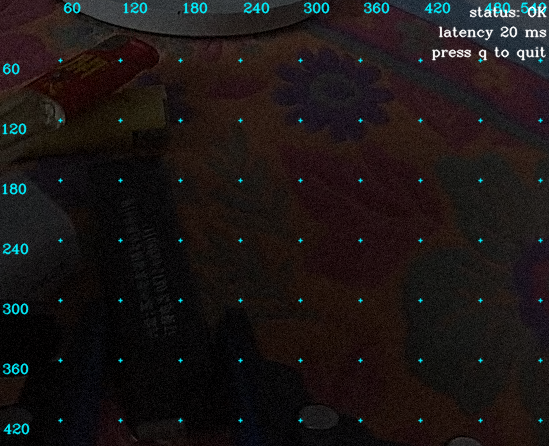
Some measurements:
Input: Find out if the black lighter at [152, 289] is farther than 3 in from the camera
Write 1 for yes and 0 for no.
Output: 1
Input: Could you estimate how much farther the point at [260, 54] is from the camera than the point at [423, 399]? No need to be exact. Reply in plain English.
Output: The gap is 3 in.
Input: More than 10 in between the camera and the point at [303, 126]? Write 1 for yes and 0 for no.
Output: 0
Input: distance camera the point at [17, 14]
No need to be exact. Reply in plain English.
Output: Estimated at 7 in.
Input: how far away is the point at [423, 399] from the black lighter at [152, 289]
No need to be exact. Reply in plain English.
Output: Roughly 3 in.
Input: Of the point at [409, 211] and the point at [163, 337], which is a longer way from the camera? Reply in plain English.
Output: The point at [409, 211] is further away.
